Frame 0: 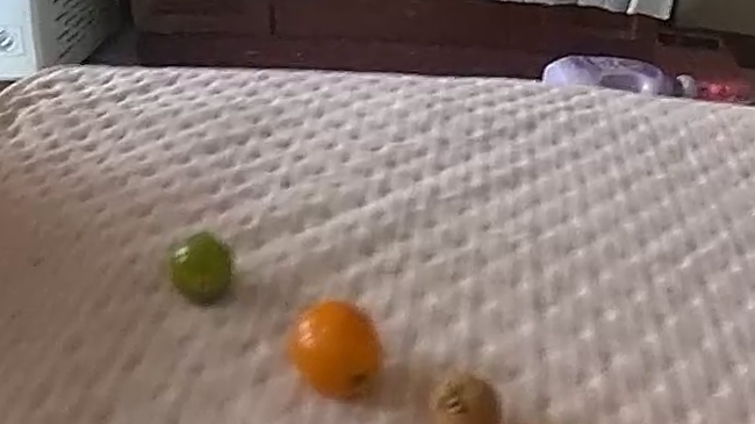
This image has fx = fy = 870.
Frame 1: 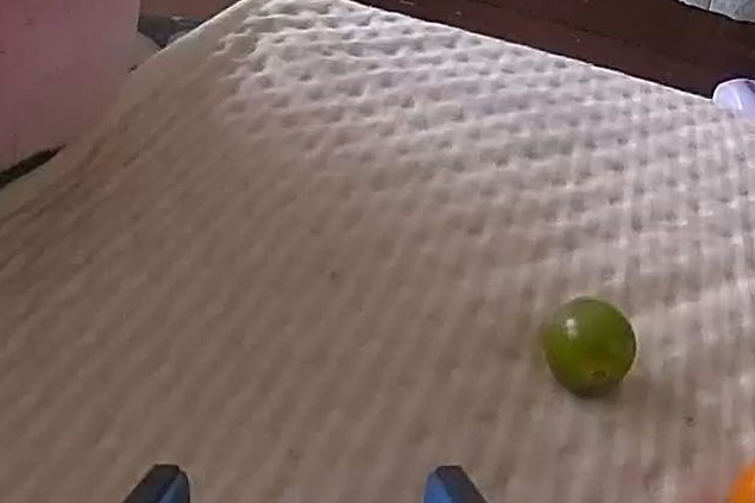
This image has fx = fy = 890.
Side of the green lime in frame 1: right.
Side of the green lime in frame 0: left.
